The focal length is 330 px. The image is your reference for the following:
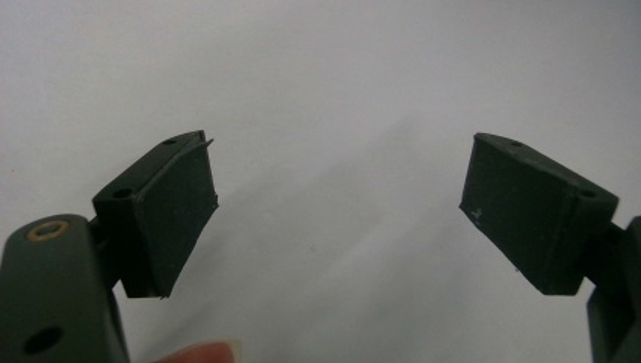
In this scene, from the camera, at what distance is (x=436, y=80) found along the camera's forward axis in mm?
152

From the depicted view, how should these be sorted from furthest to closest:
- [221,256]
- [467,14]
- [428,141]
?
[467,14], [428,141], [221,256]

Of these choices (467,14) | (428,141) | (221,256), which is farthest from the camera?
(467,14)

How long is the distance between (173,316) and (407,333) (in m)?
0.082

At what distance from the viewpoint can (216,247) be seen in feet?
0.387

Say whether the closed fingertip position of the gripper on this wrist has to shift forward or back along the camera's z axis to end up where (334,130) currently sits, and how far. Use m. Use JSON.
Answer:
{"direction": "forward", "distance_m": 0.030}

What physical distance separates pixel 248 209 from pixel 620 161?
0.570 ft

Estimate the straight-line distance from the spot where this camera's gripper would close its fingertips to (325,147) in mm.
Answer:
29

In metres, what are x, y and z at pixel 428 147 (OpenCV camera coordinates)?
(0.047, -0.015, 0.142)

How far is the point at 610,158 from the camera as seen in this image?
0.507ft

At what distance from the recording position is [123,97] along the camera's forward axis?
128mm

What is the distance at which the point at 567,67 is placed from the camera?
16.6 centimetres

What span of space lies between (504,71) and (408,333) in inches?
5.09

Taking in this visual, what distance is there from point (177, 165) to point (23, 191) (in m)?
0.078

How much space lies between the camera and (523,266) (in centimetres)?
8.0

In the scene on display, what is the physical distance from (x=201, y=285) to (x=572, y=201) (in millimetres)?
109

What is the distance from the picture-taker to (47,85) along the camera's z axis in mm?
125

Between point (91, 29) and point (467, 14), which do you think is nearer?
point (91, 29)

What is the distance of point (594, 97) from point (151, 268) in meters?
0.206

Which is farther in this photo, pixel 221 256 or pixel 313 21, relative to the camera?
pixel 313 21

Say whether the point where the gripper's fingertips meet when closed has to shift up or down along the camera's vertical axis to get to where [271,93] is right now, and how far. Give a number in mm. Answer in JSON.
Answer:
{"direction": "up", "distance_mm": 33}

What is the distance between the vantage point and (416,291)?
124mm

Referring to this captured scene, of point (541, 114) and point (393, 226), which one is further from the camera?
point (541, 114)

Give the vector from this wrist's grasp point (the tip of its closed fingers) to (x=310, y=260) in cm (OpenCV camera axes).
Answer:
(-0.8, 3.4, 1.4)

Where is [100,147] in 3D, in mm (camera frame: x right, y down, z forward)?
(-82, -13, 122)

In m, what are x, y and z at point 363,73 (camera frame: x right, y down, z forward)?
(0.019, -0.049, 0.148)

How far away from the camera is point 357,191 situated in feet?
0.432
